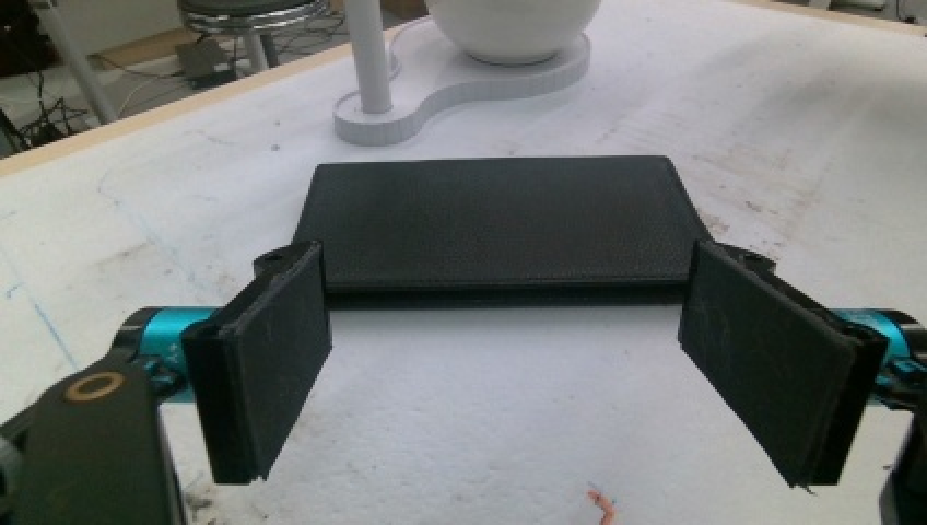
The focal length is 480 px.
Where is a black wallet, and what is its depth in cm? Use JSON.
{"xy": [482, 230], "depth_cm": 21.7}
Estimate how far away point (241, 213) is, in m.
0.257
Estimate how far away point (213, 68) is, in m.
1.866
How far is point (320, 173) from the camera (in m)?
0.251
